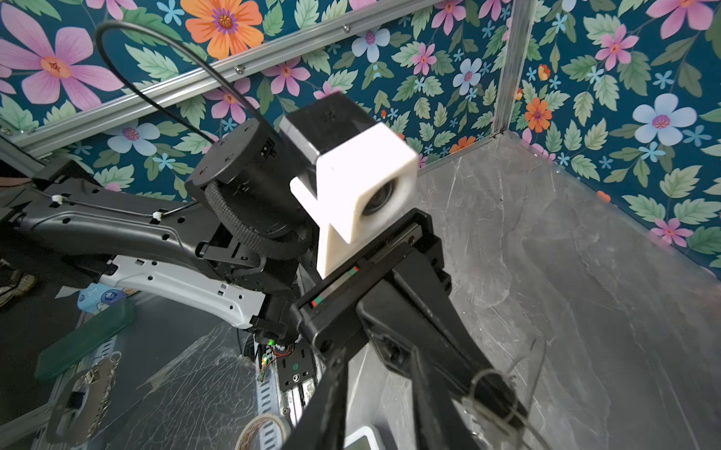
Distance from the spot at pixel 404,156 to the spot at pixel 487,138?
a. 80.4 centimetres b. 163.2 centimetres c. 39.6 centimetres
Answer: a
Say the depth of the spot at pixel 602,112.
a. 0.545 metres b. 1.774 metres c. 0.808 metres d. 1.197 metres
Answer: a
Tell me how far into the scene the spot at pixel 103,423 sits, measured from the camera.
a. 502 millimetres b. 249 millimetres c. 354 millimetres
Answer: a
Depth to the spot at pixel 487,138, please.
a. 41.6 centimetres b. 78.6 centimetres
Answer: b
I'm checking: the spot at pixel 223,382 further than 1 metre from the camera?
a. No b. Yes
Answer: a
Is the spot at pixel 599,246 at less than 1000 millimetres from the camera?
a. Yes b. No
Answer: a
